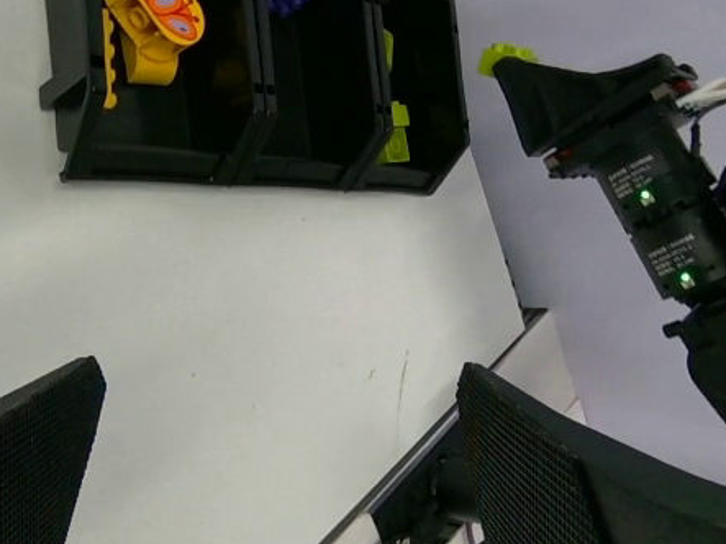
Work out whether point <87, 307> or point <315, 140> is the more distant one.
[A] point <87, 307> [B] point <315, 140>

B

Work out whether point <666, 208> or point <617, 328> is the more distant one.
[A] point <666, 208> [B] point <617, 328>

B

What's the depth to point <548, 51>?
[A] 343.6cm [B] 201.1cm [C] 68.9cm [D] 117.7cm

C

what is distance of point <674, 36> to the camera
[A] 62.0cm [B] 115.7cm [C] 33.2cm

A

